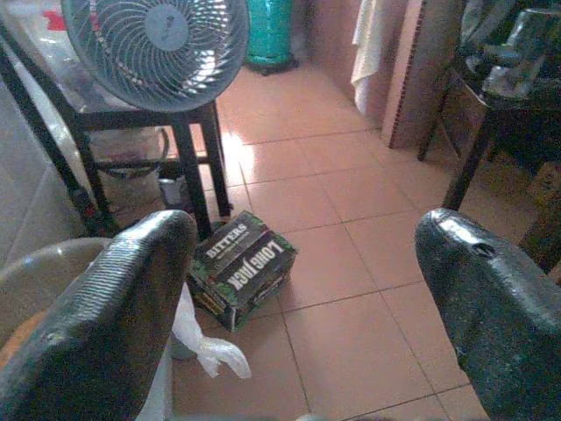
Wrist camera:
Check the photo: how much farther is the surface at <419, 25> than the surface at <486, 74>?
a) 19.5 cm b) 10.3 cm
a
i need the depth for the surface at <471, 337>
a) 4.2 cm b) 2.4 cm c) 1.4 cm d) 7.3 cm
d
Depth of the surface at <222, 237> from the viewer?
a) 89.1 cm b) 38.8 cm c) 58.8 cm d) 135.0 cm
a
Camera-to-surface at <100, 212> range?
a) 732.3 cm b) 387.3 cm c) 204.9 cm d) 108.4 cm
d
